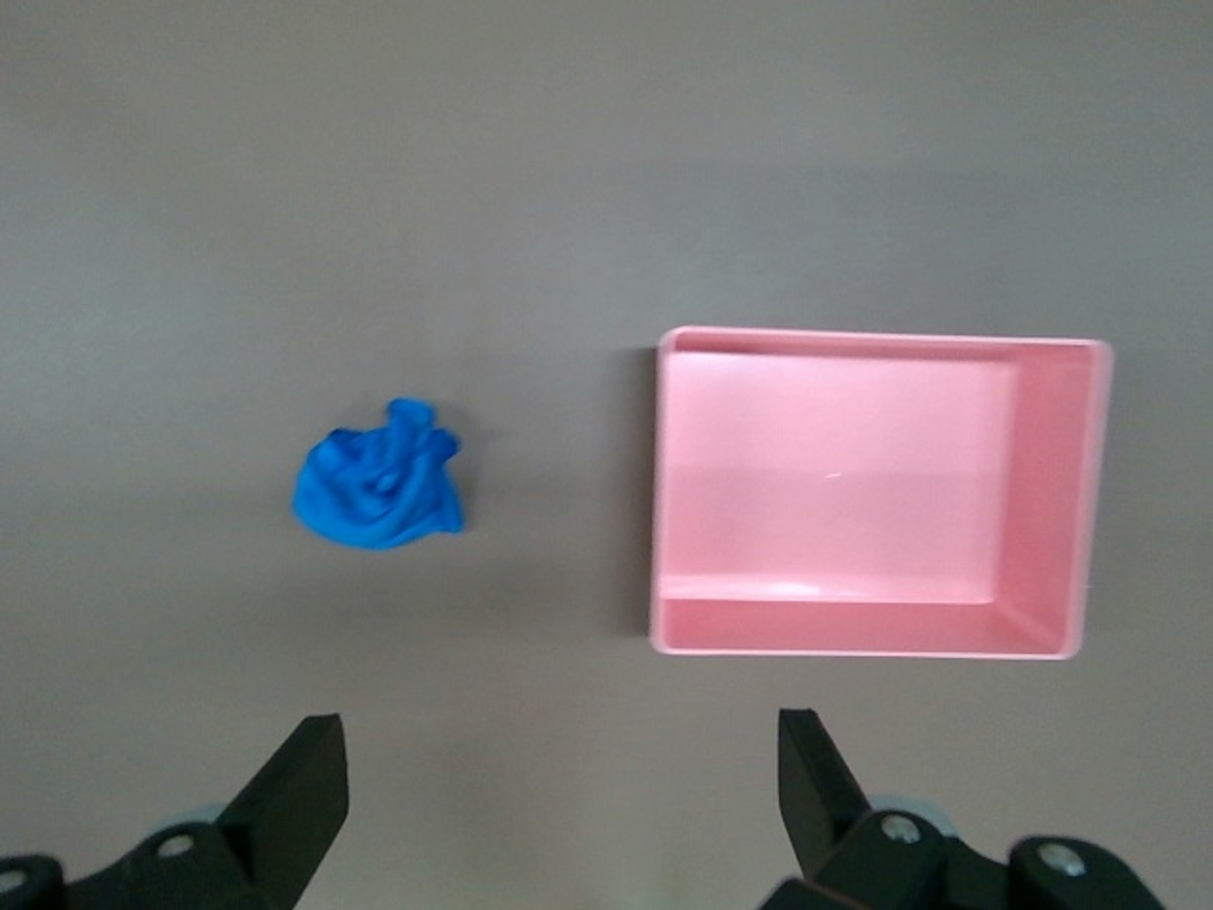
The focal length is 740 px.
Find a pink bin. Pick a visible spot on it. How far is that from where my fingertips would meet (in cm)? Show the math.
Where the fingertips would meet: pixel (562, 725), depth ≈ 16.4 cm
Pink bin: pixel (874, 493), depth ≈ 62.8 cm
Ahead = object depth − fingertip depth = 62.8 − 16.4 = 46.4 cm
Right of the fingertips ≈ 23.7 cm
Down from the fingertips ≈ -2.9 cm
Straight-line distance = √(ahead² + right² + down²) = √(46.4² + 23.7² + (-2.9)²) = 52.2 cm
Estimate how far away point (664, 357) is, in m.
0.535
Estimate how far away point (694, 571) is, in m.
0.636
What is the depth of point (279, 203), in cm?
59.6
